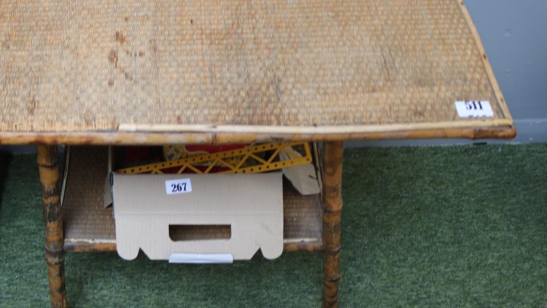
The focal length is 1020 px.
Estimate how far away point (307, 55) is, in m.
1.25
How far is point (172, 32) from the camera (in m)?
1.29
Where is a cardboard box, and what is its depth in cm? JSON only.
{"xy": [198, 215], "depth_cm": 148.4}
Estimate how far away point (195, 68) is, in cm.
124.4
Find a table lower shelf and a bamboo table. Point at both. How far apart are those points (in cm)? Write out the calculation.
Table lower shelf: at (103, 227), depth ≈ 153.5 cm
Bamboo table: at (194, 66), depth ≈ 124.6 cm
Difference across the image ≈ 26.5 cm
Depth difference = 153.5 - 124.6 = 28.9 cm
Distance = sqrt(difference across the image^2 + depth difference^2) = sqrt(26.5^2 + 28.9^2) = 39.2 cm
